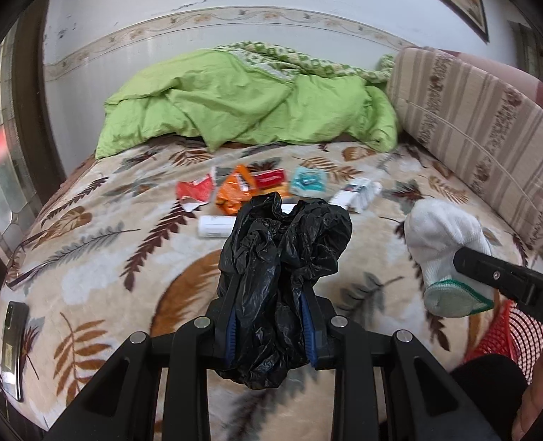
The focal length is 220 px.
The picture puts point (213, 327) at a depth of 7.3 cm.
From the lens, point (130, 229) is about 29.8 cm away.
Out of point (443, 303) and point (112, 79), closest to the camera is point (443, 303).
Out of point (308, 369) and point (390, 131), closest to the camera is point (308, 369).
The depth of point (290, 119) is 62.9 cm.
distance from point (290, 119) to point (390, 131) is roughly 33.4 cm
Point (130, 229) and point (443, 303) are 40.2 cm apart.
